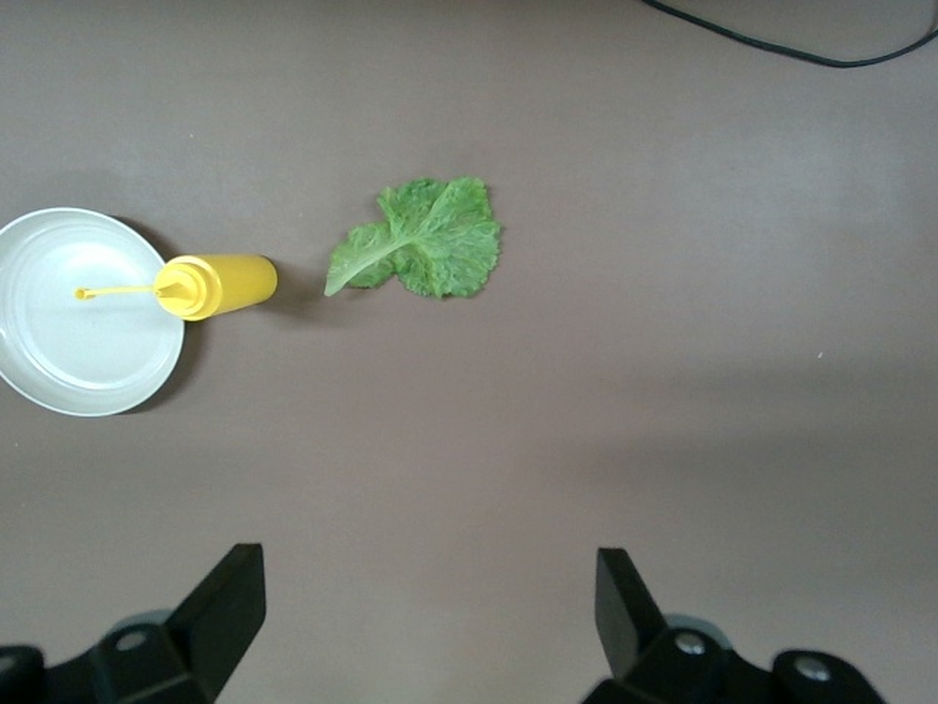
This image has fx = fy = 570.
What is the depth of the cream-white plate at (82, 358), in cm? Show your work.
Real size ~ 19.5 cm
Edge pixels: (92, 211), (92, 415)
Size in pixels = 415 - 211 = 204 px
Distance = focal length * real size / size in pixels = 570 * 19.5 / 204 = 54.5 cm
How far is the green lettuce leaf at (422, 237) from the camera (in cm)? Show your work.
Real size ~ 14.3 cm
Edge pixels: (346, 237), (499, 237)
Size in pixels = 499 - 346 = 153 px
Distance = focal length * real size / size in pixels = 570 * 14.3 / 153 = 53.3 cm
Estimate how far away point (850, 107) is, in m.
0.53
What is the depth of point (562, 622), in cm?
61.1
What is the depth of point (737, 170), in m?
0.54
